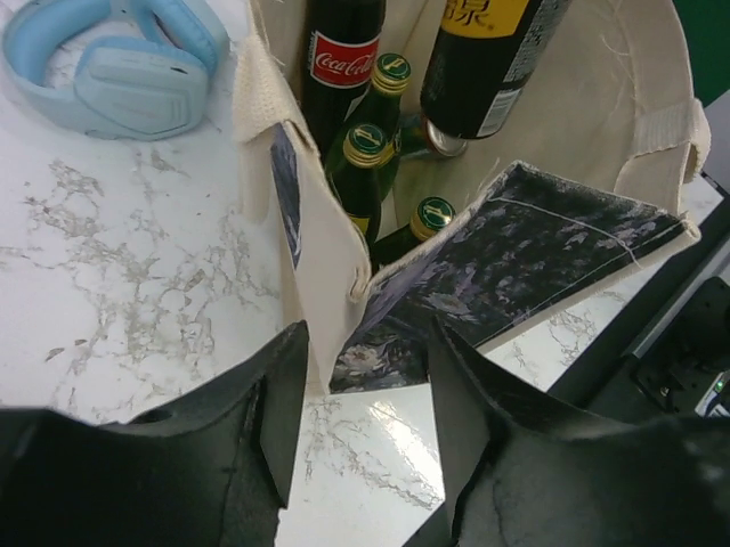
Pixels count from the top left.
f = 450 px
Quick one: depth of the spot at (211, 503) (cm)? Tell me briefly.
The distance between the lens and the spot at (211, 503) is 6.2 cm.
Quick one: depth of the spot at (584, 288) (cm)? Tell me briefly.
The distance between the lens and the spot at (584, 288) is 22.2 cm.
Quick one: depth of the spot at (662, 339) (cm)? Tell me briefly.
The distance between the lens and the spot at (662, 339) is 49.7 cm.
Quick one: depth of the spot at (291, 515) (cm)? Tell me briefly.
The distance between the lens and the spot at (291, 515) is 36.5 cm.
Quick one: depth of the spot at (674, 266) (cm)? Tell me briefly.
The distance between the lens and the spot at (674, 266) is 55.5 cm.
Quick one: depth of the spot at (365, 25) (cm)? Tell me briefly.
The distance between the lens and the spot at (365, 25) is 33.0 cm.
